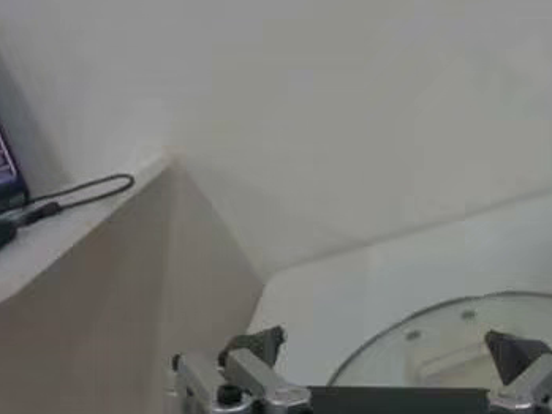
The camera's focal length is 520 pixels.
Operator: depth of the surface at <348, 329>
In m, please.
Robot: 0.532 m
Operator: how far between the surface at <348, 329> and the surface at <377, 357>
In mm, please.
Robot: 73 mm
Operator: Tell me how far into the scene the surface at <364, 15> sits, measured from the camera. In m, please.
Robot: 0.596 m
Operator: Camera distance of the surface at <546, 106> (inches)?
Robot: 23.2 in
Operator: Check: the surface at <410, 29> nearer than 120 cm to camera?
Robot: yes
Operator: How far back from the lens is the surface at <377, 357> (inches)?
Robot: 18.2 in
